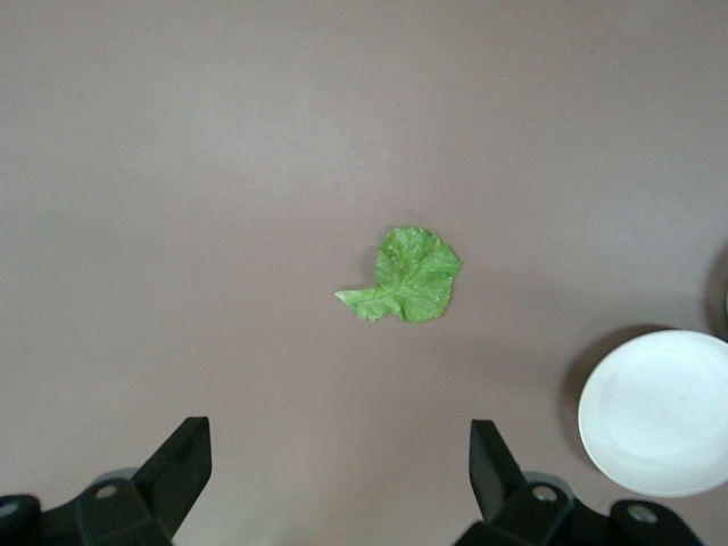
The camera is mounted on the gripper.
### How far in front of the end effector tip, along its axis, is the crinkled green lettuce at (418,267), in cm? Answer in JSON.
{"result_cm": 42.8}

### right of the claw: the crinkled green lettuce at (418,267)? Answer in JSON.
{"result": true}

